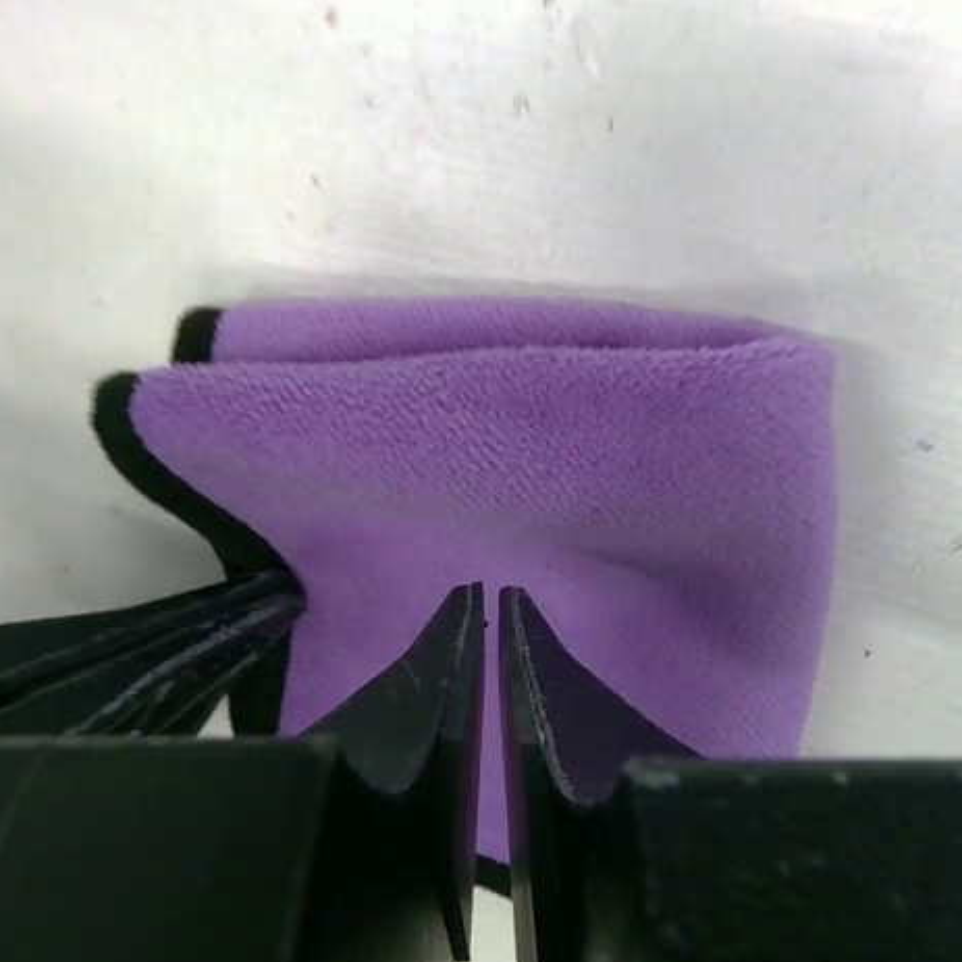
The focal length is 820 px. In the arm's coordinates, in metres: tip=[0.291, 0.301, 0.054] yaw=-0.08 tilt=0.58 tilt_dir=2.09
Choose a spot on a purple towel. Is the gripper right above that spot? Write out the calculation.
Purple towel: pixel (626, 462)
Going straight down, the gripper lands at: (538, 541)
Offset right in the picture ~ 0.018 m
Offset up in the picture ~ 0.022 m
Picture right, in the arm's axes = (cos(yaw), sin(yaw)) = (cos(-0.08), sin(-0.08)) = (0.997, -0.080)
Picture up, in the arm's axes = (-sin(yaw), cos(yaw)) = (0.080, 0.997)
Move = offset right * picture right + offset up * picture up = 0.018 * (0.997, -0.080) + 0.022 * (0.080, 0.997) = (0.020, 0.020) m
Goal = tip + move = (0.291, 0.301) + (0.020, 0.020) = (0.311, 0.321) m
Length of the move = sqrt(0.020**2 + 0.020**2) = 0.028 m
Lined up (within 0.02 m)? 0.028 >= 0.02, so no
